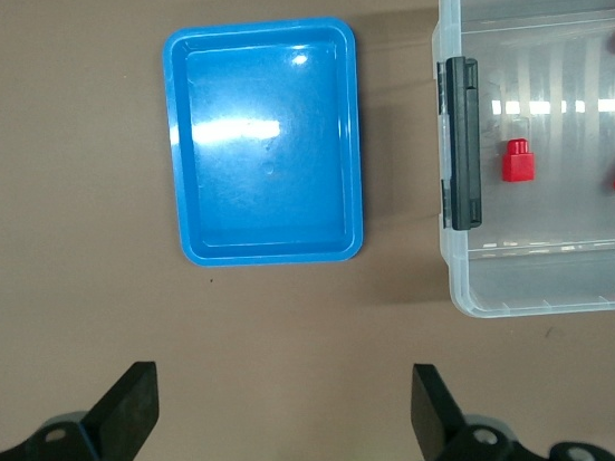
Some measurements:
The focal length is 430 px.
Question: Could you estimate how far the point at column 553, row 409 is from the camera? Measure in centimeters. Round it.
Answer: Roughly 67 cm

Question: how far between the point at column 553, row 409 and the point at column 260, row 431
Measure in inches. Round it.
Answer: Roughly 18 in

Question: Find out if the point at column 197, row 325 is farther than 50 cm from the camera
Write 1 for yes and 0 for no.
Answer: 1

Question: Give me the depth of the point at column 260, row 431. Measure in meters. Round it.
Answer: Roughly 0.71 m

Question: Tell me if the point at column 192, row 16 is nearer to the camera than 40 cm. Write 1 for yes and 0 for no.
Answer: 0

